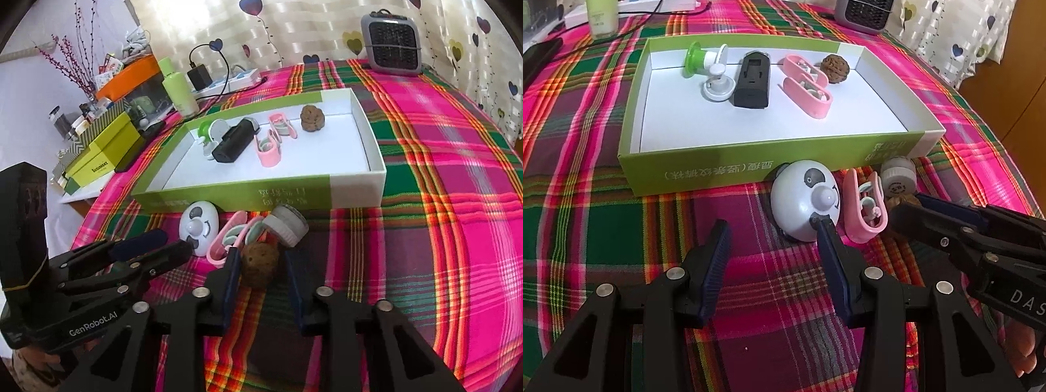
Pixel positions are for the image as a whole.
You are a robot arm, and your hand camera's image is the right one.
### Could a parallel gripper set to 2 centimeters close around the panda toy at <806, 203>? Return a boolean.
False

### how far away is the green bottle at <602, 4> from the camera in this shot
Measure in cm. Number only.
21.1

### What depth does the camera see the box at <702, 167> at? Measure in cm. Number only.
12.2

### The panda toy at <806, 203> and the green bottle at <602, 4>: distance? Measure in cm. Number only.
34.2

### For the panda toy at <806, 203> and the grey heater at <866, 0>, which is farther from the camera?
grey heater

